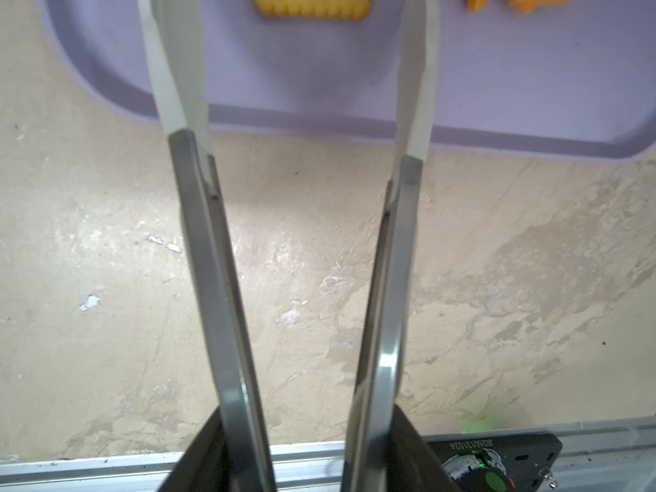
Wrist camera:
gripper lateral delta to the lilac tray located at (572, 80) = Right 0.142 m.
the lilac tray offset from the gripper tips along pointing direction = 0.130 m.
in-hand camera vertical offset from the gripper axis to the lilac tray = Up 0.086 m.
